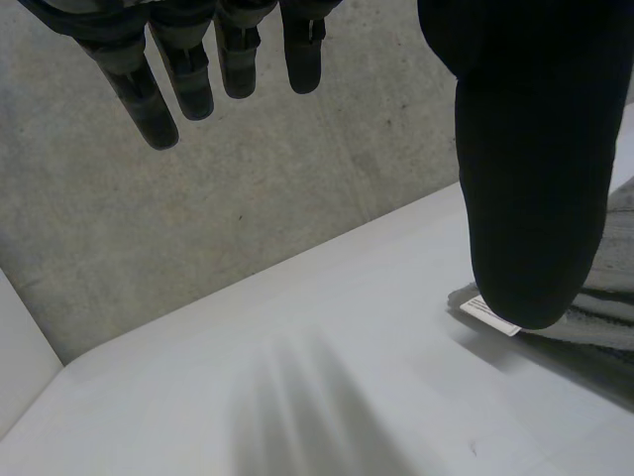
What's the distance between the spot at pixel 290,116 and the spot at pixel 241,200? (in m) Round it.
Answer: 0.17 meters
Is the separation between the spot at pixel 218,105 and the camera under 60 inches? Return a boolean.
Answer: true
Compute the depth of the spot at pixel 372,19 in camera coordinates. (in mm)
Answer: 661 millimeters
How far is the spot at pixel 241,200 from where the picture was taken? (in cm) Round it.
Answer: 66 centimeters
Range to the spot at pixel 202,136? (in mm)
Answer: 629 millimeters
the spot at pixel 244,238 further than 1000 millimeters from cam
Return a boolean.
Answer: false
